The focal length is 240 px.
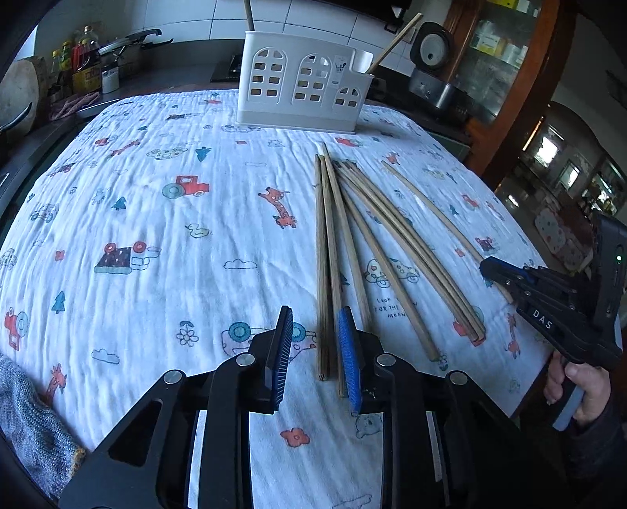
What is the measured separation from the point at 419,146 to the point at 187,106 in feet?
1.482

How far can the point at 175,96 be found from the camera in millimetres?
357

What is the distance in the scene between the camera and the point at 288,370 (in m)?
0.121

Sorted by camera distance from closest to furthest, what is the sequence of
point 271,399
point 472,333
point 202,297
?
point 271,399 < point 202,297 < point 472,333

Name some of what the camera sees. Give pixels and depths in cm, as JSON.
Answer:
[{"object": "white printed cloth", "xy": [156, 235], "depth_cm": 15.2}, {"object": "loose chopsticks", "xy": [373, 240], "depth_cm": 19.4}]

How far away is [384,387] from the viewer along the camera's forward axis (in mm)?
63

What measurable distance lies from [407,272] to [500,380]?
0.430ft

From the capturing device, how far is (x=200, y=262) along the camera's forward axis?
149 millimetres

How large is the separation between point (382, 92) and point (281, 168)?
2.904 feet

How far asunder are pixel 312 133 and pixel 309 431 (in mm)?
347

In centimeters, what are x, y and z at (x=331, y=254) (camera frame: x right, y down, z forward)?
(1.1, 0.1, 17.6)

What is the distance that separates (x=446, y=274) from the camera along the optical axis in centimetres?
19.1

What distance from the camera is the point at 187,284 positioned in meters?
0.137

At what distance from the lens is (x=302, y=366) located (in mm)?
124

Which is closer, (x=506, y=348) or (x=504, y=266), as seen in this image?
(x=506, y=348)

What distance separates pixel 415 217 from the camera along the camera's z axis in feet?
0.790

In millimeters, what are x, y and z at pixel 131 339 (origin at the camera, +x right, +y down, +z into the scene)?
(-108, 50, 103)

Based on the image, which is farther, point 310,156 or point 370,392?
point 310,156
